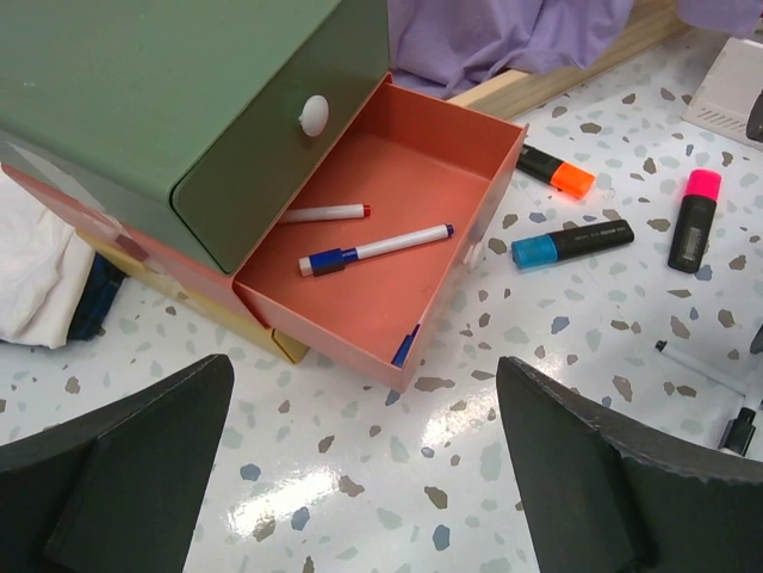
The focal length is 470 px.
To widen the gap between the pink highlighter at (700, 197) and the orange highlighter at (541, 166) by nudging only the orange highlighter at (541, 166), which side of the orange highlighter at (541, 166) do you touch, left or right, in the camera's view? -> right
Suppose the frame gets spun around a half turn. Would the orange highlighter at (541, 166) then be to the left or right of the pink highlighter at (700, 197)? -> right
